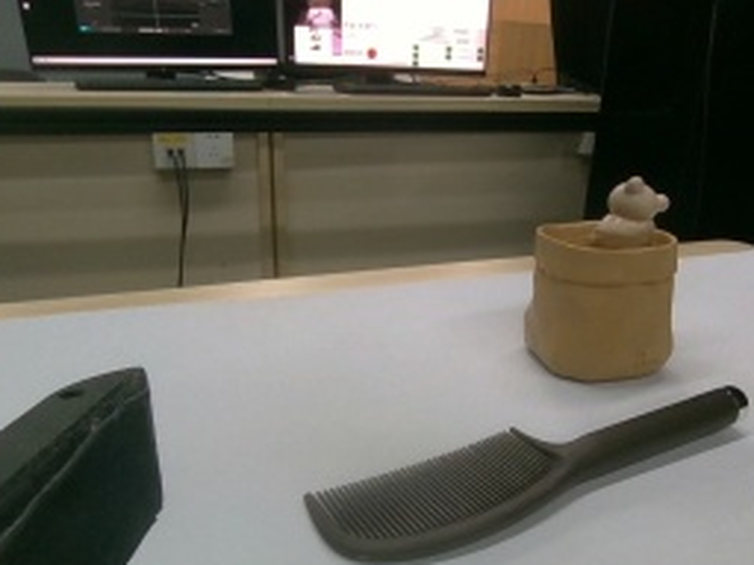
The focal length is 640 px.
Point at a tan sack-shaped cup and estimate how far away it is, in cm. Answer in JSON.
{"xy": [602, 301], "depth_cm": 33.4}
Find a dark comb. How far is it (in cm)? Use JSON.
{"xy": [508, 481], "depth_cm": 25.8}
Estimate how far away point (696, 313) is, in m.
0.462
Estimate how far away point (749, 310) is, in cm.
47.5
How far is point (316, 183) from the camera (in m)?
1.526
